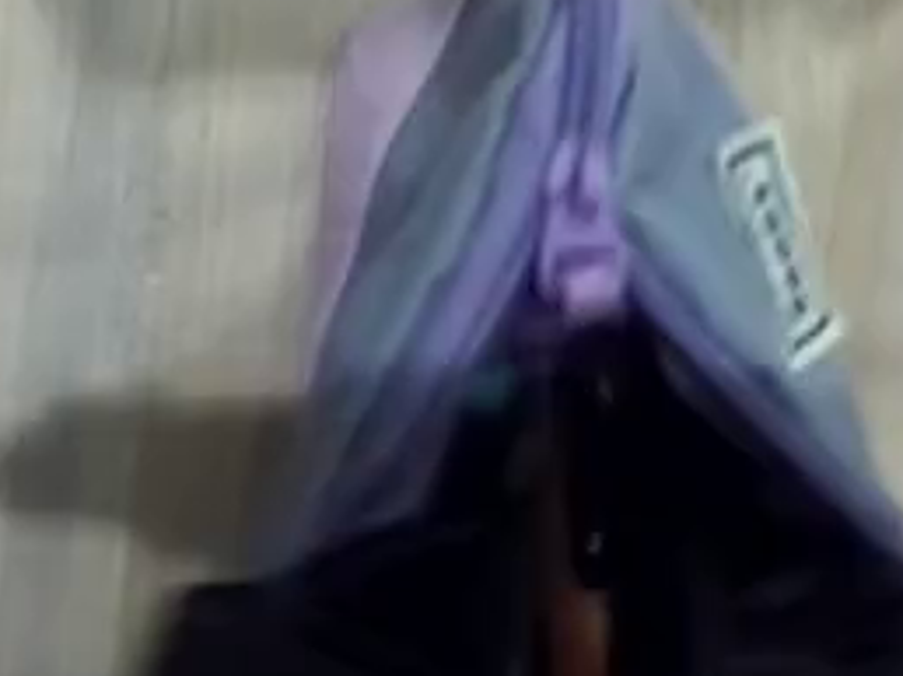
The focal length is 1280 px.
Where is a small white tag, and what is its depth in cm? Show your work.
Location: (750, 155)
Endpoints: (742, 132), (815, 359)
Span in pixels = sqrt((815 - 742)**2 + (359 - 132)**2) = 238 px
Real span ~ 4.2 cm
Depth = focal length * real span / span in pixels = 1280 * 4.2 / 238 = 22.6 cm
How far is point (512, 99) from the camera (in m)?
0.20
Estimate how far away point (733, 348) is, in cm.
19.7
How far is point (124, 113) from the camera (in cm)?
24.8
